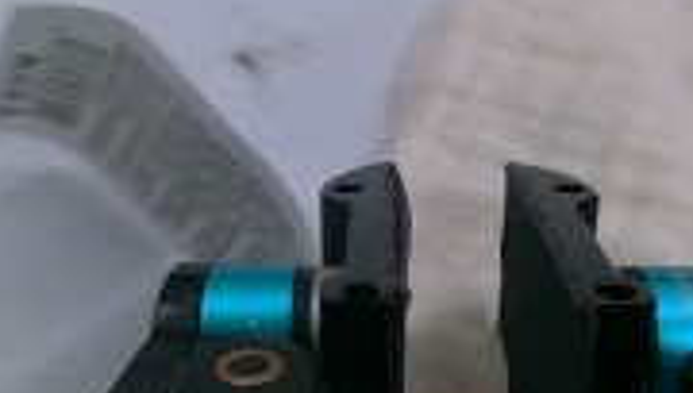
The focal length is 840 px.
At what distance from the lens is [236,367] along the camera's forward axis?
0.072 meters

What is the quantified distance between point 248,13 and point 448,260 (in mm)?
61

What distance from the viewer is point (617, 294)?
0.259 ft

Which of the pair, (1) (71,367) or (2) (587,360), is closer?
(2) (587,360)

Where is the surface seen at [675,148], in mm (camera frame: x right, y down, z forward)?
(63, -9, 158)

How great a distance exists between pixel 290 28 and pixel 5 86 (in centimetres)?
5.1

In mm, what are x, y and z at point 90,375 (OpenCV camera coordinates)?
(-38, 26, 124)

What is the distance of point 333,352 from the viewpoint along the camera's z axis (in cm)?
7.7

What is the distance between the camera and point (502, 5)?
16.7cm

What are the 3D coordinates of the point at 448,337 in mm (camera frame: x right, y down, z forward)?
(15, 21, 124)

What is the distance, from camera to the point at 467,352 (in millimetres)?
123

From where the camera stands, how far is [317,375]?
0.233 feet

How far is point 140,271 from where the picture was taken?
132mm

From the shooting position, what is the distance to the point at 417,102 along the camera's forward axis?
154mm

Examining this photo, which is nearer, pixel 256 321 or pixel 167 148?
pixel 256 321

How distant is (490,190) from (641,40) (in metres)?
0.055

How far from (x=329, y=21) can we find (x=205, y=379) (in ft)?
0.332

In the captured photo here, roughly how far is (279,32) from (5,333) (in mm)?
70

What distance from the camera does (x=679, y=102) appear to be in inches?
6.50

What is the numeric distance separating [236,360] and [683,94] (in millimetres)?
126

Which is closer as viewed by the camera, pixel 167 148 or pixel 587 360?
pixel 587 360
